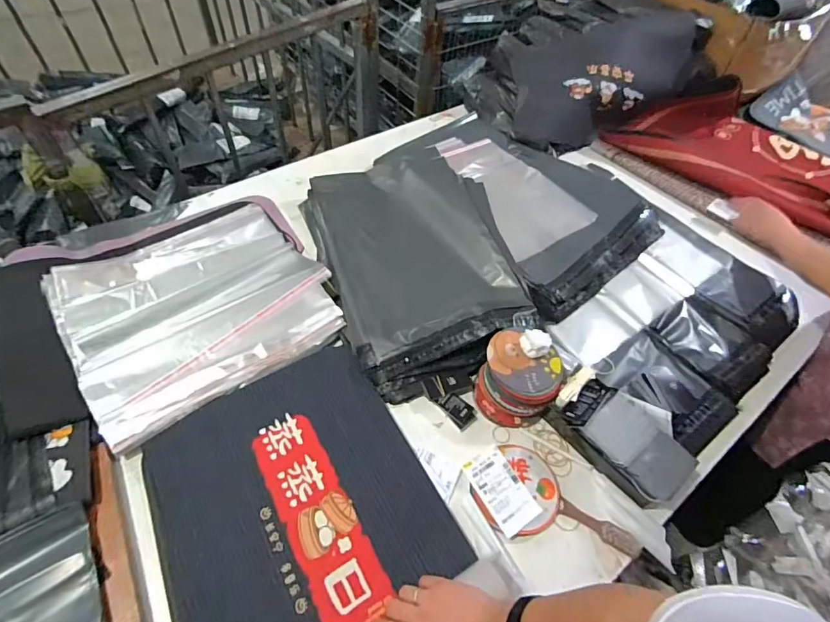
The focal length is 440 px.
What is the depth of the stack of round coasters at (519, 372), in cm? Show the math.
Endpoints: (518, 329), (518, 428)
True span ≈ 18.8 cm
Span in the image = 428 - 329 = 99 px
Depth = focal length * true span / span in the image = 440 * 18.8 / 99 = 83.6 cm
